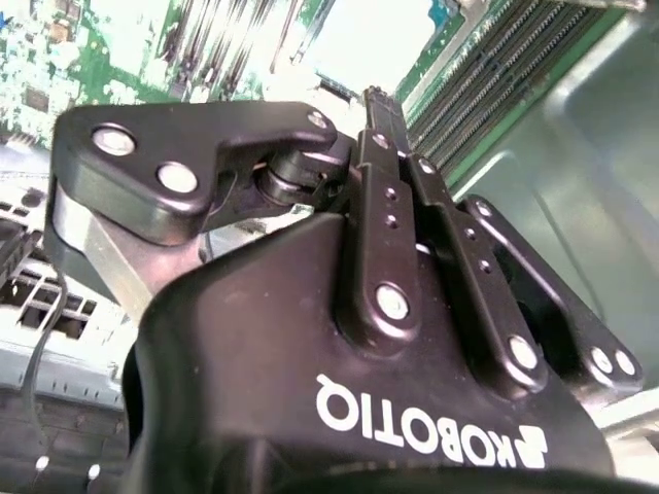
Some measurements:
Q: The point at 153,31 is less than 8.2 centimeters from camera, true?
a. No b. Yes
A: a. No
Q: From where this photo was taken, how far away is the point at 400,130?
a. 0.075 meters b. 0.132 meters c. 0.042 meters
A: b. 0.132 meters
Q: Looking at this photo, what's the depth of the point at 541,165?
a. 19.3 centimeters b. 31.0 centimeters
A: a. 19.3 centimeters
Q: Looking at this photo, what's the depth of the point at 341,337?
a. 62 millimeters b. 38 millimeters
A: a. 62 millimeters
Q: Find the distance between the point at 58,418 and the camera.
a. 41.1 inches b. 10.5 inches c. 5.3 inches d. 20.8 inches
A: b. 10.5 inches
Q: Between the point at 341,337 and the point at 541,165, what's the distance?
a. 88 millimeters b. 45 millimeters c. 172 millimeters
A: c. 172 millimeters
